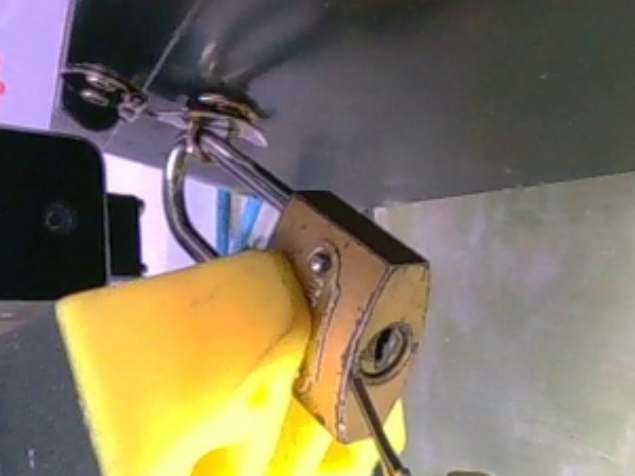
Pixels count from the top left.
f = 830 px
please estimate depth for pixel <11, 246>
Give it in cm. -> 19.4 centimeters.
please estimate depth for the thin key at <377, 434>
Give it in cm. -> 12.5 centimeters.
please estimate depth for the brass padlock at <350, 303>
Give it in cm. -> 11.5 centimeters.
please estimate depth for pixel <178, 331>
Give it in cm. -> 12.4 centimeters.
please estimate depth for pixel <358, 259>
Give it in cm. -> 11.4 centimeters.
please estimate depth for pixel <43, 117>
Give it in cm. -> 74.3 centimeters.
